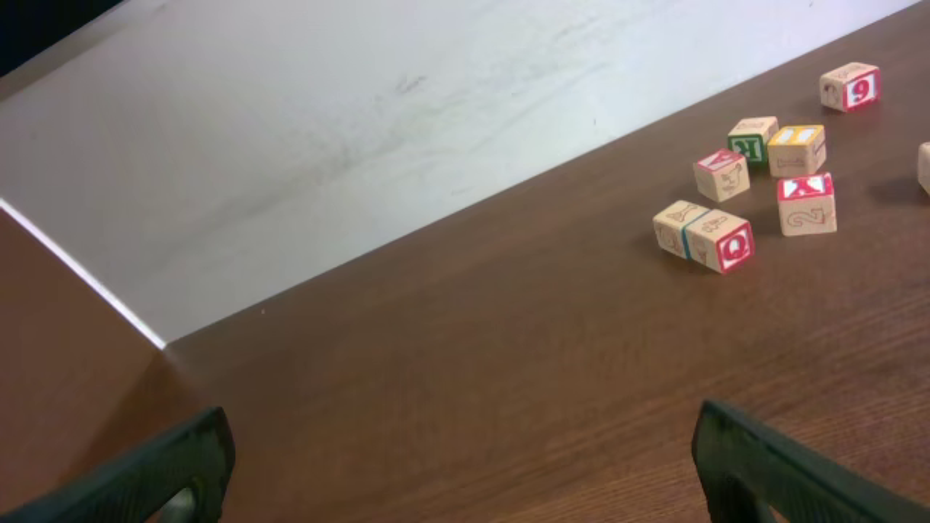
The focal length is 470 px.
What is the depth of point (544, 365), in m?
0.34
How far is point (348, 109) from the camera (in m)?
0.56
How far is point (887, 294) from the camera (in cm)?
26.5
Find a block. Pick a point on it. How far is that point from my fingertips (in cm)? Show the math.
Where the fingertips would meet: pixel (461, 429), depth ≈ 9.5 cm
Block: pixel (850, 84), depth ≈ 41.1 cm
Forward = object depth − fingertip depth = 41.1 − 9.5 = 31.6 cm
Right of the fingertips ≈ 34.0 cm
Down from the fingertips ≈ -19.0 cm
Straight-line distance = √(forward² + right² + down²) = √(31.6² + 34.0² + (-19.0)²) = 50.2 cm
